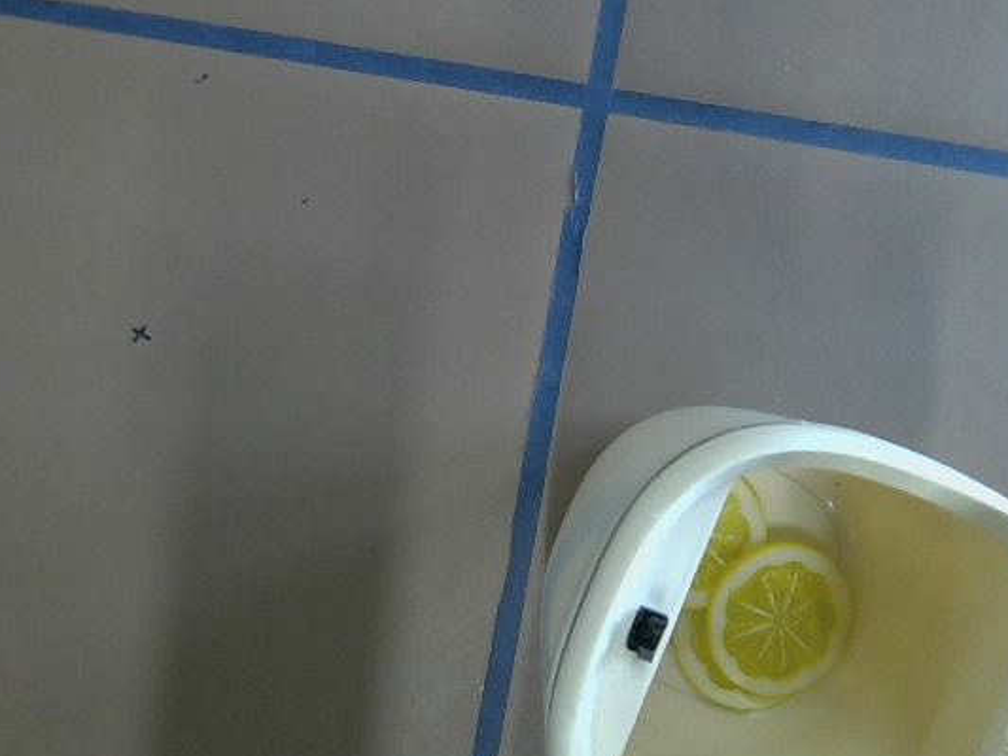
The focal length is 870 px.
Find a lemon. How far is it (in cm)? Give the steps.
Location: (780, 603)
Endpoints: (778, 543), (778, 696)
Span in the image = 696 - 543 = 153 px
Physical span ≈ 6.1 cm
Depth = focal length × physical span / span in the image = 870 × 6.1 / 153 = 34.7 cm
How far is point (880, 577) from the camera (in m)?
0.335
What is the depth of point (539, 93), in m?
0.354
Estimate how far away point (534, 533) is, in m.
0.354
